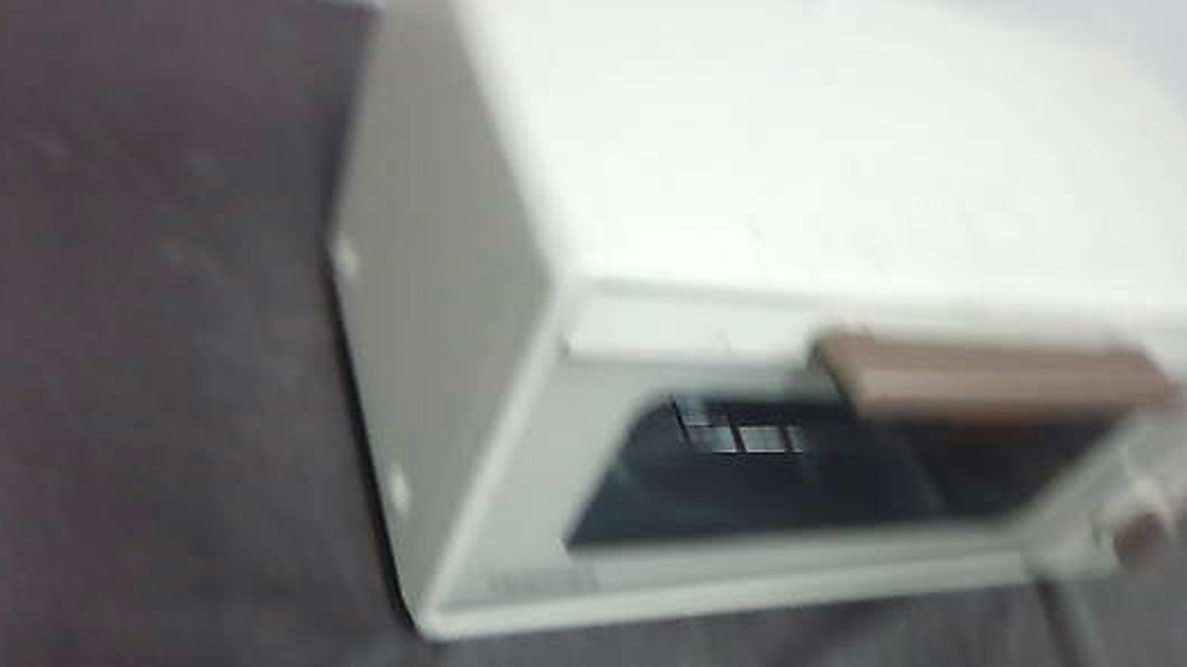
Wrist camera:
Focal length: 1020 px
To grasp the handle, the gripper must open about 22 mm.
The handle sits 278 mm from the camera.
